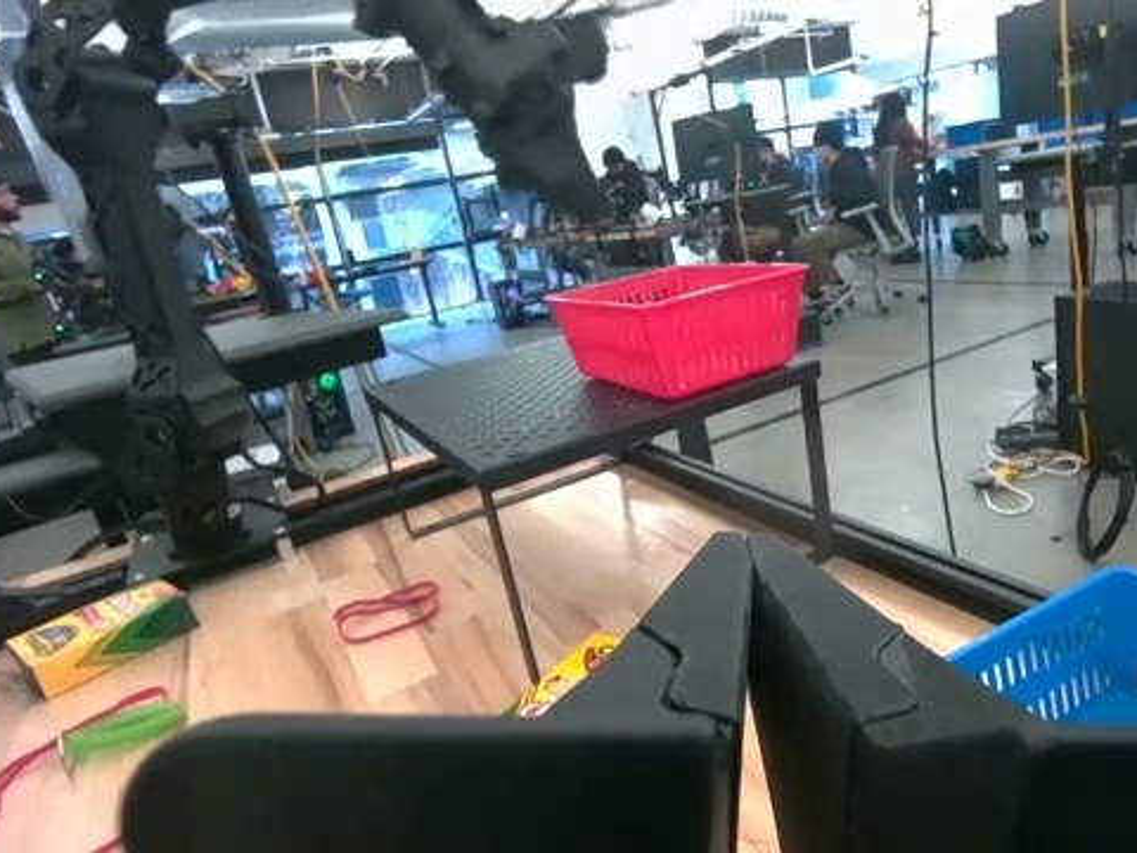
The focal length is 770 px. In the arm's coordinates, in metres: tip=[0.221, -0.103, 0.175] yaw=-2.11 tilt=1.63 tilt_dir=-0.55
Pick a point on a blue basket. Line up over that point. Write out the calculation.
Blue basket: pixel (1133, 652)
Spot straight below the gripper: below the image
Offset right in the image ≈ 0.164 m
Offset up in the image ≈ 0.195 m
Image right, in the arm's axes = (cos(yaw), sin(yaw)) = (cos(-2.11), sin(-2.11)) = (-0.513, -0.858)
Image up, in the arm's axes = (-sin(yaw), cos(yaw)) = (0.858, -0.513)
Move = offset right × image right + offset up × image up = 0.164 × (-0.513, -0.858) + 0.195 × (0.858, -0.513) = (0.083, -0.241) m
Goal = tip + move = (0.221, -0.103) + (0.083, -0.241) = (0.304, -0.344) m
Distance to move = √(0.083² + (-0.241)²) = 0.255 m
Already lined up (within 0.02 m)? 0.255 ≥ 0.02, so no
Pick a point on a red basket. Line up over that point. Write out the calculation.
Red basket: pixel (676, 330)
Spot straight below the gripper: below the image
Offset right in the image ≈ -0.017 m
Offset up in the image ≈ 0.305 m
Image right, in the arm's axes = (cos(yaw), sin(yaw)) = (cos(-2.11), sin(-2.11)) = (-0.513, -0.858)
Image up, in the arm's axes = (-sin(yaw), cos(yaw)) = (0.858, -0.513)
Move = offset right × image right + offset up × image up = -0.017 × (-0.513, -0.858) + 0.305 × (0.858, -0.513) = (0.270, -0.142) m
Goal = tip + move = (0.221, -0.103) + (0.270, -0.142) = (0.491, -0.245) m
Distance to move = √(0.270² + (-0.142)²) = 0.305 m
Already lined up (within 0.02 m)? 0.305 ≥ 0.02, so no
